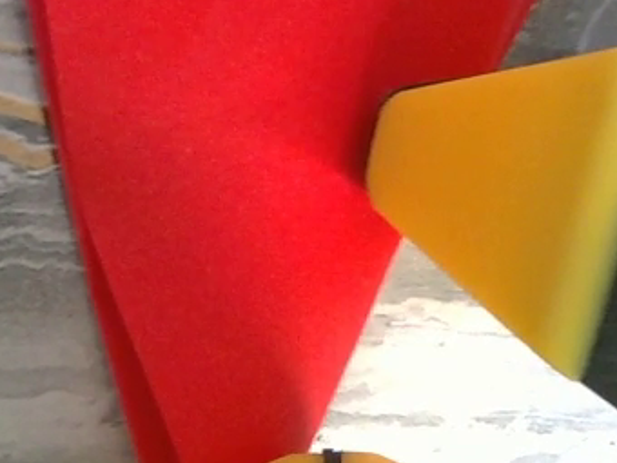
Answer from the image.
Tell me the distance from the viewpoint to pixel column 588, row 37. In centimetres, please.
12.6 cm
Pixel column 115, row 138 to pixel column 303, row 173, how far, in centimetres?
2.5 cm
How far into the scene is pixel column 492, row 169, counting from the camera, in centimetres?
7.9 cm
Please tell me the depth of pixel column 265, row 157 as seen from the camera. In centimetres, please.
8.9 cm
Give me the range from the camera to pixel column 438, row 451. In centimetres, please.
12.5 cm
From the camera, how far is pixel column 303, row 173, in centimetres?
9.2 cm
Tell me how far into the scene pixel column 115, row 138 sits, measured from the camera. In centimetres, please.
7.9 cm
